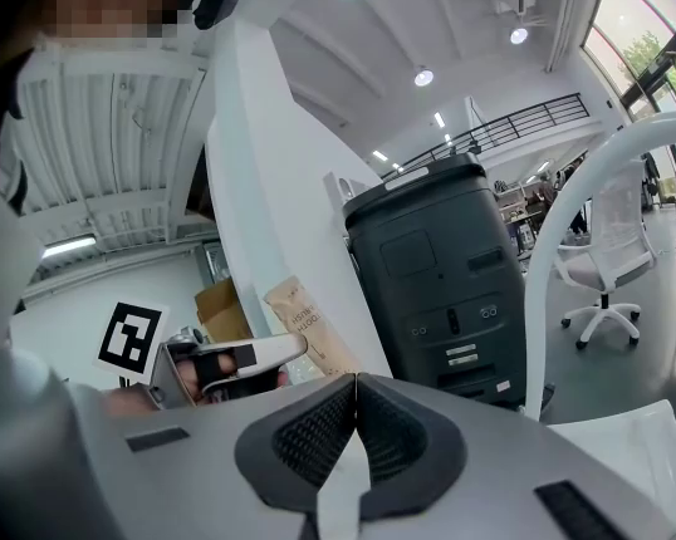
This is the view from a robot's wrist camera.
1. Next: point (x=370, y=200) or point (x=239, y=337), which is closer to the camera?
point (x=370, y=200)
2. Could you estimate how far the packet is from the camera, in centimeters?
20.8cm
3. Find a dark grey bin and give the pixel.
(x=440, y=286)
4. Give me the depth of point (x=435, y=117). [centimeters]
419.9cm
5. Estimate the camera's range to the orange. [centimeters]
I can't find the orange in this picture.
